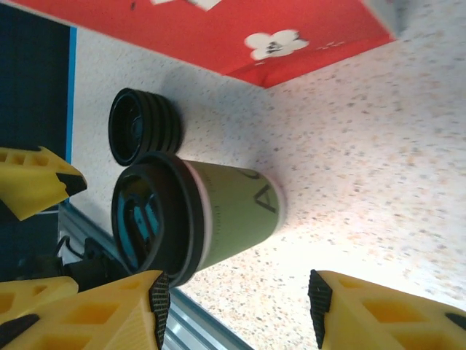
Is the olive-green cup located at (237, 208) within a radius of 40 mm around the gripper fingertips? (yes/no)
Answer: No.
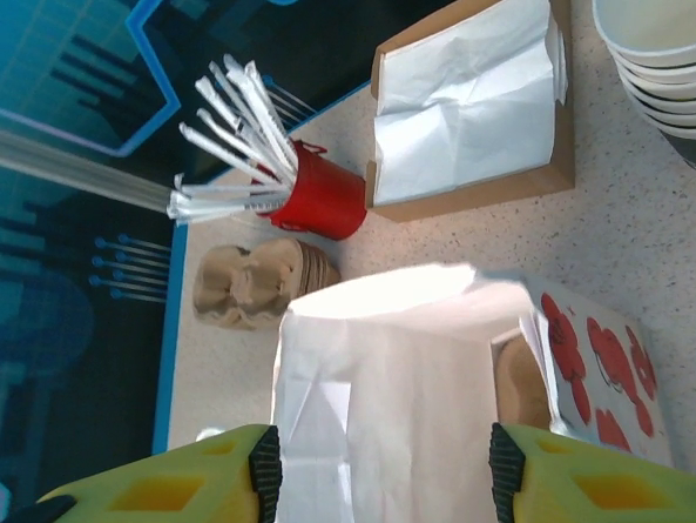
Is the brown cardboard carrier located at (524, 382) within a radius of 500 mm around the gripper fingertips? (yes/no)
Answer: Yes.
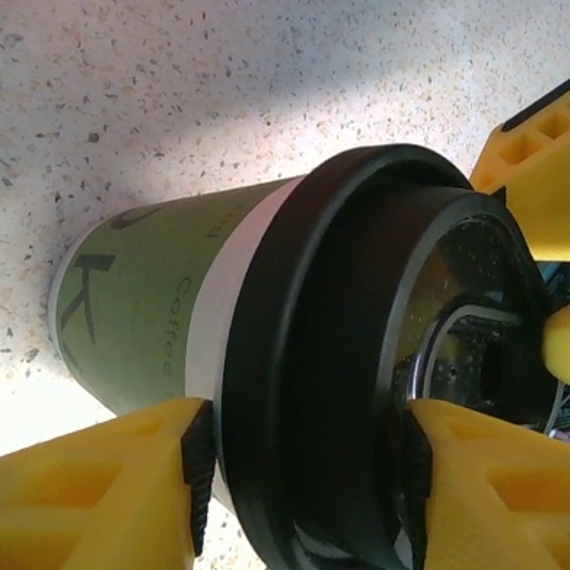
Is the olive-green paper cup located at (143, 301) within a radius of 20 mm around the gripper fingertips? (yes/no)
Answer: No.
